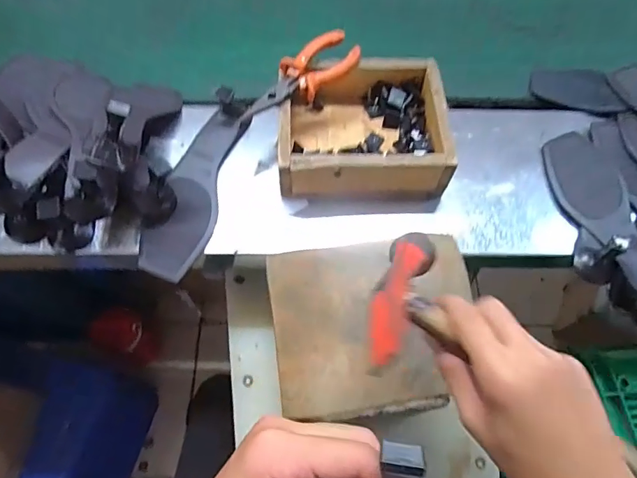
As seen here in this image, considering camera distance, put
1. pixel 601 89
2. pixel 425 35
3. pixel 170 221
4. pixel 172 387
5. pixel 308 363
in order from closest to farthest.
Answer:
pixel 308 363, pixel 170 221, pixel 601 89, pixel 425 35, pixel 172 387

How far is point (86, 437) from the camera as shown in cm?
85.9

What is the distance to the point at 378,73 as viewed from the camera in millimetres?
527

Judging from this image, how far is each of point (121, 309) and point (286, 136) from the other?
2.329 ft

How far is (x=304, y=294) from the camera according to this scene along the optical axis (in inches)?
15.84

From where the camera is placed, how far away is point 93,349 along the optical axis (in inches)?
35.28

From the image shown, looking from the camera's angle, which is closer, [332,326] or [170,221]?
[332,326]

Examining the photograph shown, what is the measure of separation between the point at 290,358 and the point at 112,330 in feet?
2.299

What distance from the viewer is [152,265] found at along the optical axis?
45.1 cm

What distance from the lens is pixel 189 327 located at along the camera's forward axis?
1206mm

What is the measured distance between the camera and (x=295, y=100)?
540 mm

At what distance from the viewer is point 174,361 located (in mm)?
1136

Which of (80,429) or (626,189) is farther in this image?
(80,429)

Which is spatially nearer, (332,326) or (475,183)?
(332,326)

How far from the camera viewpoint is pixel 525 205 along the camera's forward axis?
19.34 inches

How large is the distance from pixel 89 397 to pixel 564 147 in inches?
36.26

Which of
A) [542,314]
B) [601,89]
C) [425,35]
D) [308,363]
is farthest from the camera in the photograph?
[542,314]

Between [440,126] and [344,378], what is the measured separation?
0.277 meters

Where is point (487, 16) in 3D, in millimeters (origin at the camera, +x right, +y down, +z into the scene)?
(293, -387, 775)

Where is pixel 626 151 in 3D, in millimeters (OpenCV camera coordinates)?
(359, -102, 519)

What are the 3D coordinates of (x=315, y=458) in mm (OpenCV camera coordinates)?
(-1, 100, 204)

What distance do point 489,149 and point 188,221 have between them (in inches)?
14.01

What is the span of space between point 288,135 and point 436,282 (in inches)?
8.09
